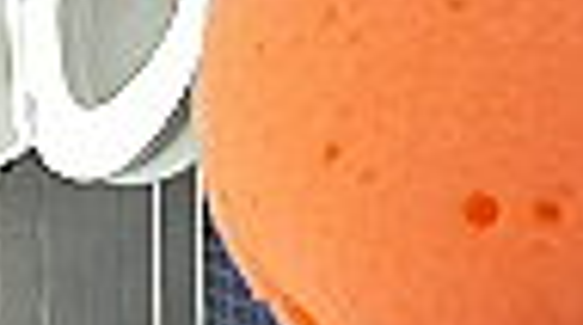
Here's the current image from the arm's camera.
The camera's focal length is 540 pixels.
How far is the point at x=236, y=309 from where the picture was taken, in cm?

116.3cm

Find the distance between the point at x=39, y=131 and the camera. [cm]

70.5cm

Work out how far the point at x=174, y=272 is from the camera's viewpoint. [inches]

48.7in

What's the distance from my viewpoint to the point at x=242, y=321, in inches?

45.3in

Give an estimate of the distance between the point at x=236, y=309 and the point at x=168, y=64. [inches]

30.7in

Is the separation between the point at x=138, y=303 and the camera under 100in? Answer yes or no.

yes

